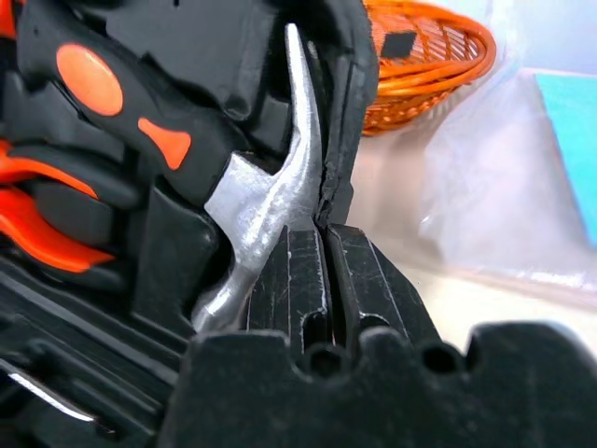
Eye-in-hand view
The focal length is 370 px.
Of the hammer seen at 252,201 and the surface at 433,146, which one is farther from the camera?
[A] the surface at 433,146 [B] the hammer seen at 252,201
A
How far does the camera sit from the surface at 262,282?
[A] 3.6 centimeters [B] 7.7 centimeters
B
Tell me by how much the surface at 359,65 is farther from the camera than the surface at 488,330.
[A] 14.2 centimeters [B] 4.3 centimeters [C] 9.5 centimeters [D] 6.4 centimeters
B
depth from camera for the surface at 477,265
[A] 34.9 centimeters [B] 12.8 centimeters [C] 21.1 centimeters [D] 57.6 centimeters
C
At what distance from the camera does the surface at 84,57 appear?
[A] 24.5 centimeters [B] 12.6 centimeters
B
The surface at 137,190 is how far from the surface at 84,57?
[A] 3.0 centimeters [B] 5.0 centimeters [C] 8.3 centimeters
B
Please tell me the depth of the surface at 137,190 as seen from the camera.
[A] 7.4 centimeters [B] 14.5 centimeters
B
